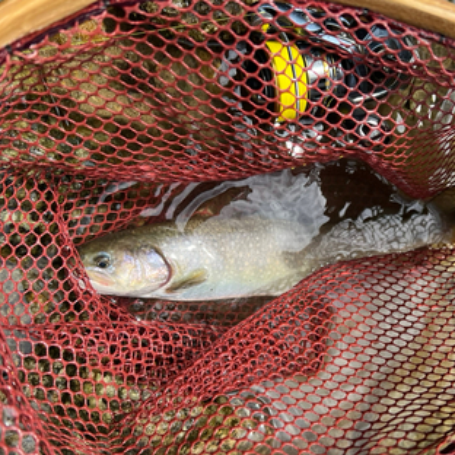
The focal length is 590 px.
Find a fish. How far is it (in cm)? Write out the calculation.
Location: (239, 254)
Endpoints: (85, 269), (441, 234)
Apparent size = √((441 - 85)² + (269 - 234)²) = 358 px
Actual size ≈ 22.0 cm
Depth = focal length · actual size / apparent size = 590 · 22.0 / 358 = 36.3 cm
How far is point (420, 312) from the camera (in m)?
0.323
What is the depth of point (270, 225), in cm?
36.9
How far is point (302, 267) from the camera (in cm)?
37.5
